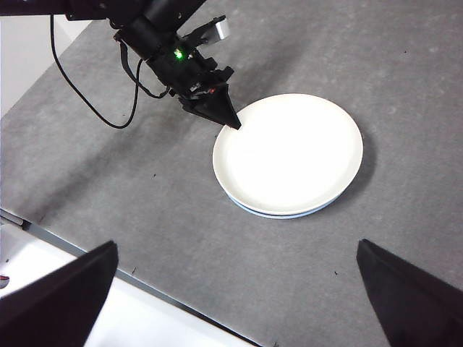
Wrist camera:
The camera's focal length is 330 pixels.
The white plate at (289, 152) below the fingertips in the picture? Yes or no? No
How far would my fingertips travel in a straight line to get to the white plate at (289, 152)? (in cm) About 37.9 cm
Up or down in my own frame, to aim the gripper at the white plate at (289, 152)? Down
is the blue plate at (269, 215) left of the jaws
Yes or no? No
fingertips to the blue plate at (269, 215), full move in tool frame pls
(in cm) Right by 4.2 cm, down by 13.8 cm, forward by 27.7 cm
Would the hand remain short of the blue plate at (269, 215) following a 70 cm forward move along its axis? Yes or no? No
